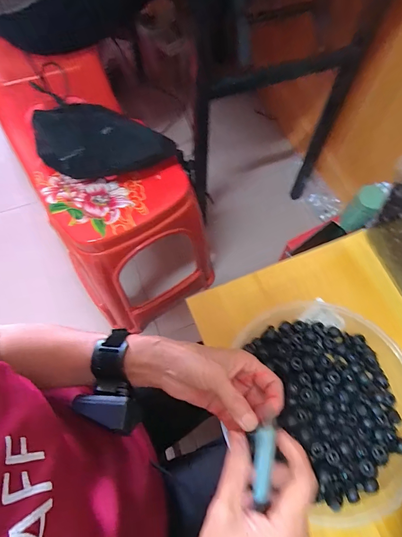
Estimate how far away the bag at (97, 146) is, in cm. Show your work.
Opposite edges: (35, 143), (176, 144)
Real size ≈ 27.4 cm
Apparent size = √((176 − 35)² + (144 − 143)²) = 141 px
Focal length ≈ 330 px
Depth = focal length × real size ÷ apparent size = 330 × 27.4 ÷ 141 = 64.1 cm
